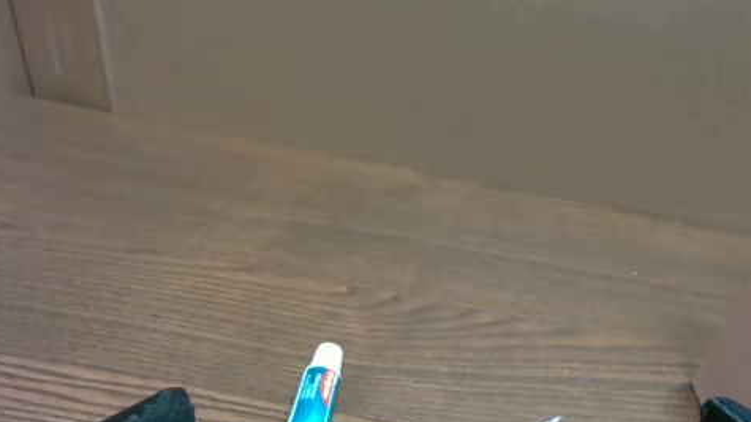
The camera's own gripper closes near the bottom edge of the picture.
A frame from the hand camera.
sideways offset of the toothpaste tube @ (309, 419) from fingertips (m; positive means right) = -0.073
gripper line to the toothpaste tube @ (309, 419), vertical (wrist cam) (m; count up as positive) = -0.133
jaw tips to the toothpaste tube @ (309, 419) forward along the tool axis (m) = 0.127
